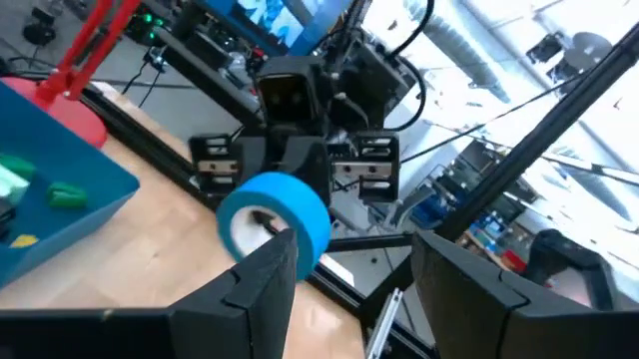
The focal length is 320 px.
[request] The blue tape roll at (x=274, y=193): still ahead of the fingertips after they advance 10 centimeters in the direction they face?
[reply] Nope
[request] Is the gripper's aim off the blue tape roll at (x=274, y=193) by no more than 5 centimeters?
[reply] Yep
